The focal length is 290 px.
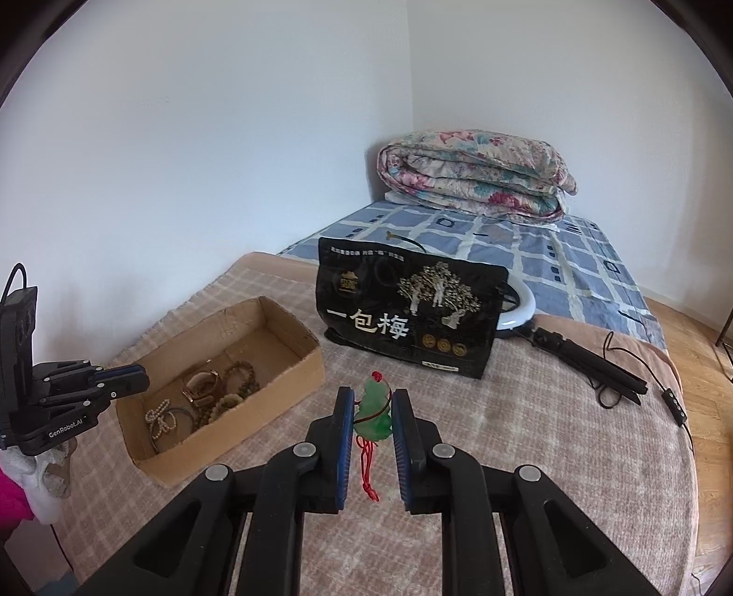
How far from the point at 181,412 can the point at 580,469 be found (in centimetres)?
49.1

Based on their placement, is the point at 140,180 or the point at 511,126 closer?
the point at 140,180

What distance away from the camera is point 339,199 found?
0.97m

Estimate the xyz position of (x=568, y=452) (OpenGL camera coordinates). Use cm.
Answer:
(23.0, -16.9, -22.9)

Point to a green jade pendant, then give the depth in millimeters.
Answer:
(375,411), 116 millimeters

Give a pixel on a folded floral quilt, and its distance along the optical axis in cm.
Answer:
[477, 178], 92.5 cm

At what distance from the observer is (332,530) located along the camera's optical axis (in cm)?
19.1

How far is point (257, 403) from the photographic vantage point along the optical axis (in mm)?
266

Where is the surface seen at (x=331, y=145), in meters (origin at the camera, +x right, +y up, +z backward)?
(-0.113, 0.505, -0.846)

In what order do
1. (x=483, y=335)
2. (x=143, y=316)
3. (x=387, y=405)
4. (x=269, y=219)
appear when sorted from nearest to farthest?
(x=387, y=405) → (x=483, y=335) → (x=143, y=316) → (x=269, y=219)

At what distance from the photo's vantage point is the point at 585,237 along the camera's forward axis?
2.900 feet

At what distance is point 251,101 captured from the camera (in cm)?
53.1

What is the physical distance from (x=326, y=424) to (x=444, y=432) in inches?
9.24

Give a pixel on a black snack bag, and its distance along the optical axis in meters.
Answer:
(408, 313), 0.349 meters

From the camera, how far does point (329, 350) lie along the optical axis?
40.2cm

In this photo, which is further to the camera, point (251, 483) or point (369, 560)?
point (369, 560)

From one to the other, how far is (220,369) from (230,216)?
39.3 centimetres

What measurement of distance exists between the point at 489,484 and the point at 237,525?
0.07m

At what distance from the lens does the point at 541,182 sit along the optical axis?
2.625 ft

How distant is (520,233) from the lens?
83.7cm
